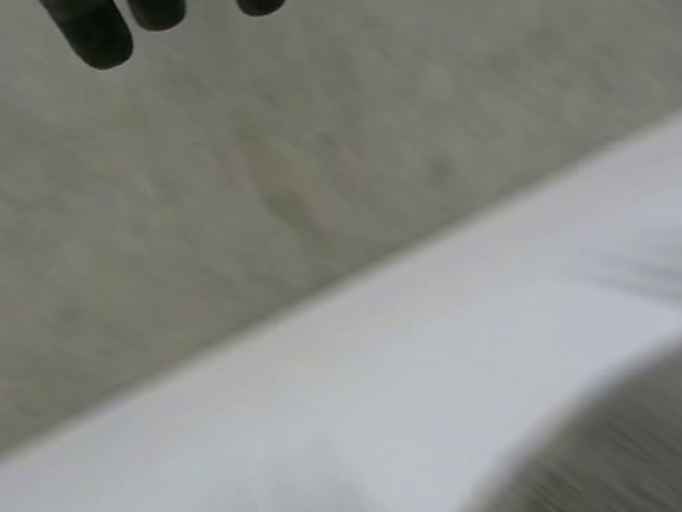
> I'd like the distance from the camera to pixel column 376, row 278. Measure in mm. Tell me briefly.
The camera is separated from pixel column 376, row 278 by 708 mm.
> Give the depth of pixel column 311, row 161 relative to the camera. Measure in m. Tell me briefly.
Along the camera's viewing axis, pixel column 311, row 161 is 0.693 m out.
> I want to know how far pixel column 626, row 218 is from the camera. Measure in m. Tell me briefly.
Pixel column 626, row 218 appears at a camera distance of 0.649 m.
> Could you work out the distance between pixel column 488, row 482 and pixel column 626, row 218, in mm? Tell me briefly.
A string stretched from pixel column 488, row 482 to pixel column 626, row 218 would measure 362 mm.
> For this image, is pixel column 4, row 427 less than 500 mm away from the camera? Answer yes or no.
no
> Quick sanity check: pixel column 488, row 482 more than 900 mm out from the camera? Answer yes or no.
no
